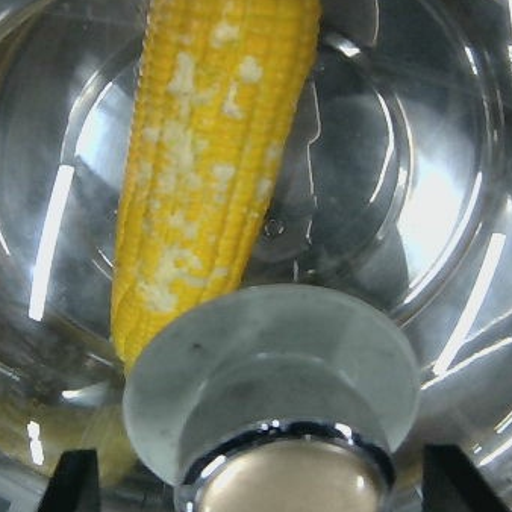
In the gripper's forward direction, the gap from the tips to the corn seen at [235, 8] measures 3.8 cm.
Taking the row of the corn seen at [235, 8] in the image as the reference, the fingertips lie below it.
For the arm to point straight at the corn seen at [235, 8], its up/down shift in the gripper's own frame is 11.3 cm up.
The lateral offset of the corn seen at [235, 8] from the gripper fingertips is 0.4 cm left.
